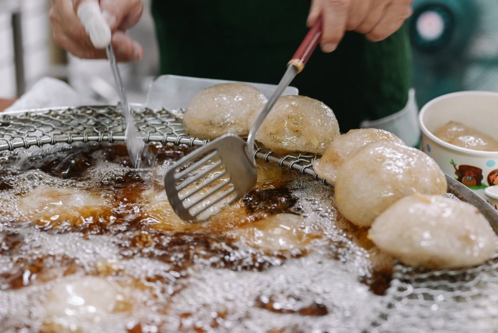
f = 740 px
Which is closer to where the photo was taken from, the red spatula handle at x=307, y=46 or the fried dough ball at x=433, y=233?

the fried dough ball

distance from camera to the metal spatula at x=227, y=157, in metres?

approximately 0.630 metres

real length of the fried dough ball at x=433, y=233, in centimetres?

approximately 9.0 centimetres

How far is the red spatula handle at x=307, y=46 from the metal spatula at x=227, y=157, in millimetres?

approximately 127 millimetres

